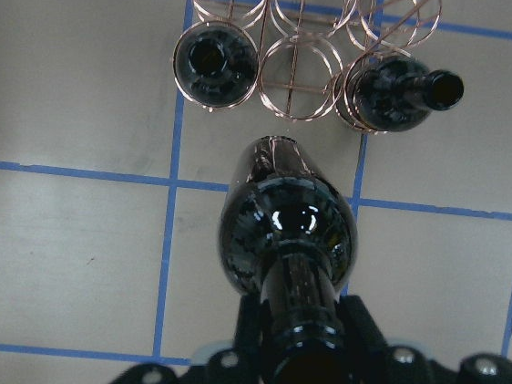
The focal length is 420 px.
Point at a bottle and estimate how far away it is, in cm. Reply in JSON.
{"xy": [216, 55], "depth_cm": 27.8}
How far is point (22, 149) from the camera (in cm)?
52.1
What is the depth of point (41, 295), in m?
0.54
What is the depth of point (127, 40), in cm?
51.7
